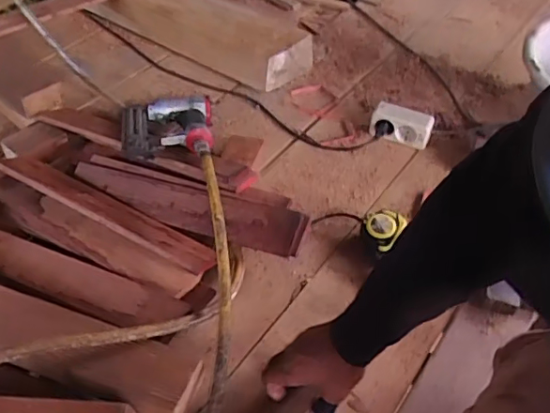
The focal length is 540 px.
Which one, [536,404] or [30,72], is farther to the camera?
[30,72]

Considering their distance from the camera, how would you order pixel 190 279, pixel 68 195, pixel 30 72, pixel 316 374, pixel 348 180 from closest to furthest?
pixel 316 374
pixel 190 279
pixel 68 195
pixel 348 180
pixel 30 72

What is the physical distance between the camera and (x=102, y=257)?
2.502ft

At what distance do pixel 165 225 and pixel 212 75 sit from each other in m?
0.46

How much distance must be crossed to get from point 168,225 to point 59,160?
0.899 feet

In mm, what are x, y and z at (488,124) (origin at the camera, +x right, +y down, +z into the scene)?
(412, -158, 1053)

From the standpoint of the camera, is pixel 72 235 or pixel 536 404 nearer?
pixel 536 404

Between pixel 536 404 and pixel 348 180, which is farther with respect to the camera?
pixel 348 180

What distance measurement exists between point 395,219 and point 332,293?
0.15 metres

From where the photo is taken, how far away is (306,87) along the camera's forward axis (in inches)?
44.78

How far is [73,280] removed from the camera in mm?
739

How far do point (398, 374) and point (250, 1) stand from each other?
0.98 m

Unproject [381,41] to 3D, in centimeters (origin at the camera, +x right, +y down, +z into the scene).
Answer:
(25.1, -38.8, 128.6)

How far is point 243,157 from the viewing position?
97.6 centimetres

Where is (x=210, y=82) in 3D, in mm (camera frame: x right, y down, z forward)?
(-138, -266, 1165)

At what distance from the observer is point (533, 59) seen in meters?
0.92

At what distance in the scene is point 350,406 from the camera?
0.67m

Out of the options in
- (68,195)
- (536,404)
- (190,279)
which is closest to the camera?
(536,404)

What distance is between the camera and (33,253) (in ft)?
2.58

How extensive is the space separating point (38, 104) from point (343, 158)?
579 mm

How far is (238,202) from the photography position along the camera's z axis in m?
0.81

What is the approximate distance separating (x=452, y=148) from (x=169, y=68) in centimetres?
61.9

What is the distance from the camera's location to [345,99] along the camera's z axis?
3.723 feet
